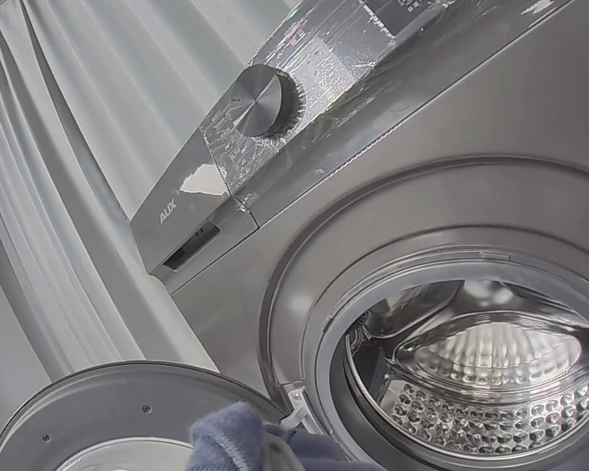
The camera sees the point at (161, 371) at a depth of three hundred fifty-two millimetres.
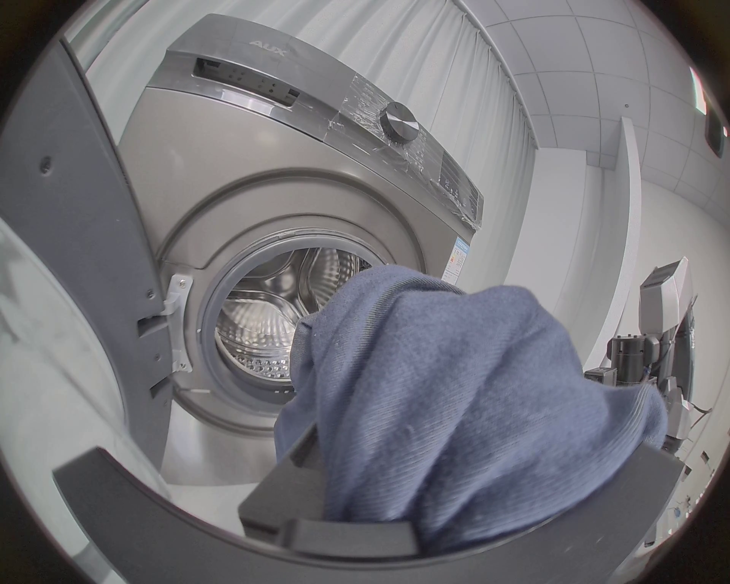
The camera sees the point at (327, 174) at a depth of two hundred twelve millimetres.
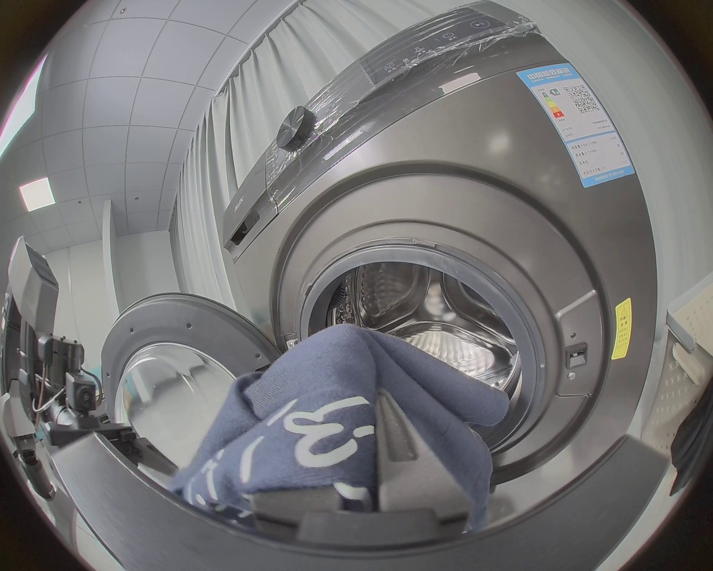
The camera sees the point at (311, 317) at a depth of two hundred seventy-nine millimetres.
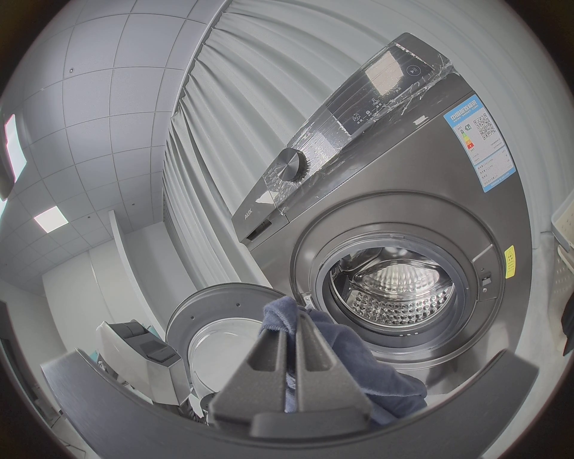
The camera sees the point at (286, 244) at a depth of three hundred sixty-two millimetres.
